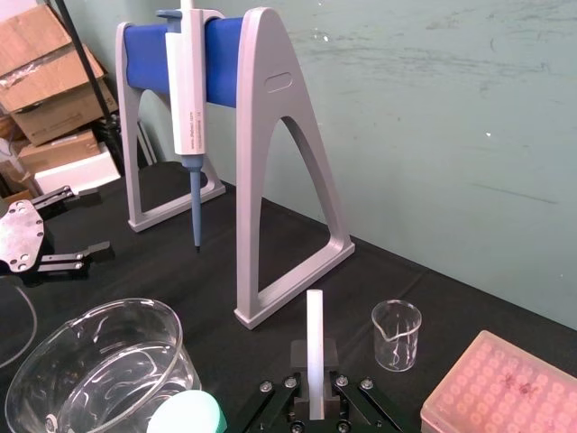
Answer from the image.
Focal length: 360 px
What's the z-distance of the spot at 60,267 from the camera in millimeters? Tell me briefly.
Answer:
Depth: 307 millimetres.
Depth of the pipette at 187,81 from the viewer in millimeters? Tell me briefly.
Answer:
Maybe 305 millimetres.
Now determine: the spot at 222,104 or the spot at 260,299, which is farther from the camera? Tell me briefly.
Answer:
It would be the spot at 260,299.
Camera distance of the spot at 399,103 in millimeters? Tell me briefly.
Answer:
Maybe 624 millimetres.
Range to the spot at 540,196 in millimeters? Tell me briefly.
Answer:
I'd estimate 527 millimetres.
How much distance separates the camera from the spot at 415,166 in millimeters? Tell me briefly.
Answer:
The depth is 661 millimetres.
